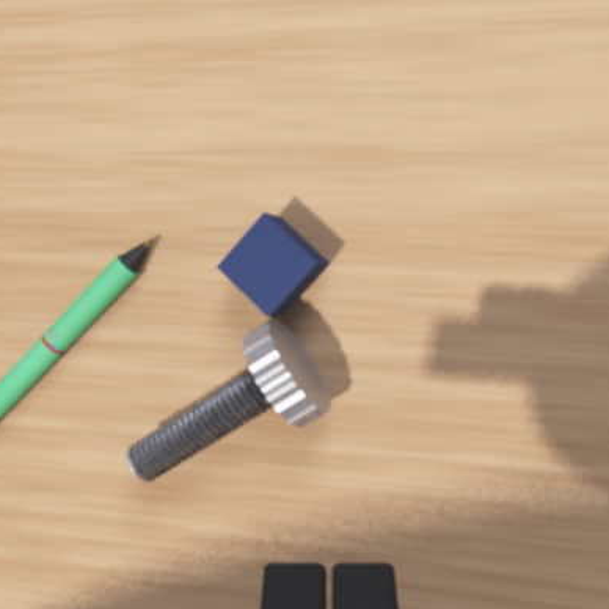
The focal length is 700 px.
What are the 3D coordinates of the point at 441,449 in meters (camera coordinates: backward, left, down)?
(-0.250, -0.050, 0.053)

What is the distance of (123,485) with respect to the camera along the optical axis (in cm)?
27.8

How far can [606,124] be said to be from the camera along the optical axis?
0.23m

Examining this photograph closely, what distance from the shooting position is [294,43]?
255 mm

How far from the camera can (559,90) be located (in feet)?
0.78

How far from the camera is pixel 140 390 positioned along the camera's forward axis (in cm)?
27.4

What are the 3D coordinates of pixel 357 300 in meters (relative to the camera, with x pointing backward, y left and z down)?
(-0.254, -0.019, -0.001)

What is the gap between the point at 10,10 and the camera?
278 mm

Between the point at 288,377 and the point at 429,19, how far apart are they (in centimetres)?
13.2

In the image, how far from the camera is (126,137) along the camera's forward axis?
0.886 feet

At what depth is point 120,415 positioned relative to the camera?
0.908 feet

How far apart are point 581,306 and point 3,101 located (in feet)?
0.76
